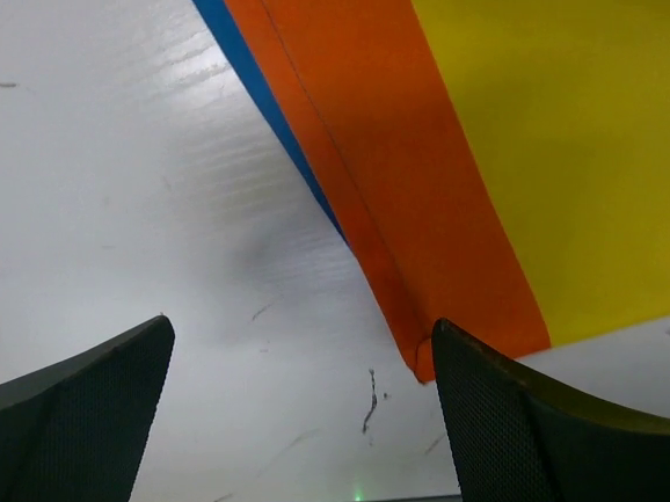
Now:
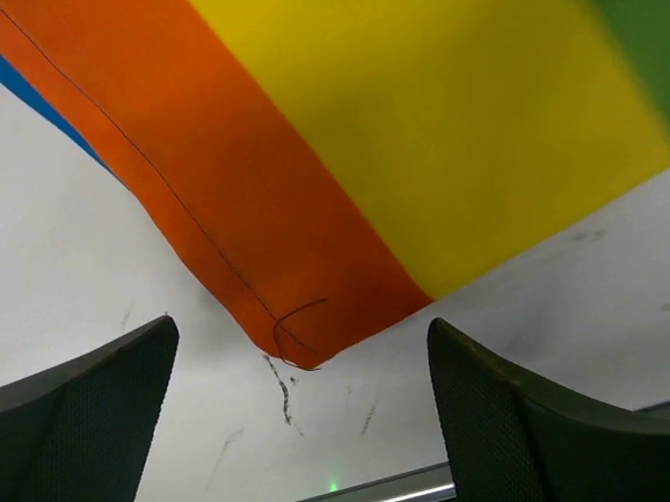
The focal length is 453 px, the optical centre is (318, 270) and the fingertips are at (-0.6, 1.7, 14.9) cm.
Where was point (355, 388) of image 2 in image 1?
[436, 414]
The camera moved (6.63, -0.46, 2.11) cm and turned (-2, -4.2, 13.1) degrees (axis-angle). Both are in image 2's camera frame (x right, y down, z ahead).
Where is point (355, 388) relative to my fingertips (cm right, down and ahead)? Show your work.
In image 1: (436, 414)
Lens distortion: small
With the camera's turn undone = (436, 414) rotated by (2, 4.2, -13.1) degrees = (499, 366)
Shift in x = 499 − 355 = 144 px
Pixels from centre = 499 − 318 = 181 px
Depth = (focal length × move right − pixels from centre × move ahead) ÷ shift = (453 × 6.63 − 181 × 2.11) ÷ 144 = (3003.39 − 381.91) ÷ 144 = 2621.48 ÷ 144 = 18.2 cm
Right of the camera = (x − centre x) × depth ÷ focal length = (355 − 318) × 18.2 ÷ 453 = 1.5 cm
Down from the camera = (y − centre y) × depth ÷ focal length = (388 − 270) × 18.2 ÷ 453 = 4.7 cm
From the fingertips = (right, down, depth) − fingertips = (1.5, 4.7, 18.2) − (-0.6, 1.7, 14.9) = (2.1, 3.0, 3.3) cm
Between the fingers? no
